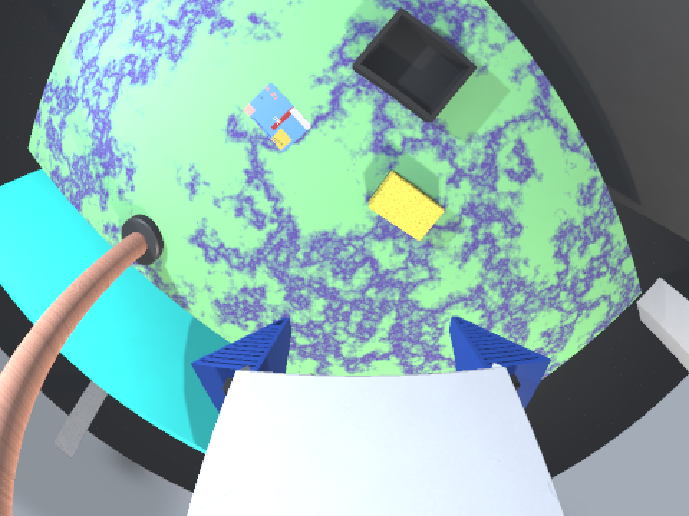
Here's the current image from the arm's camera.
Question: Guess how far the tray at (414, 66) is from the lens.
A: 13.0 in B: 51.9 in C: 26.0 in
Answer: A

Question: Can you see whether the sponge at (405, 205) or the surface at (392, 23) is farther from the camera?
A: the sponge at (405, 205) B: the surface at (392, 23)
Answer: A

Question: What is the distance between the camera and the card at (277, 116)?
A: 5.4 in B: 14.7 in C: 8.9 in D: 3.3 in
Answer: B

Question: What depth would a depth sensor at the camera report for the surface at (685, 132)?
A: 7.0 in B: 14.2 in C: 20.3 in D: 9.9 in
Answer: D

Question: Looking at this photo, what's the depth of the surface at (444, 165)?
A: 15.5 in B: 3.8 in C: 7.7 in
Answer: A

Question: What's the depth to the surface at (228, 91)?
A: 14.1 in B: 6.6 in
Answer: A

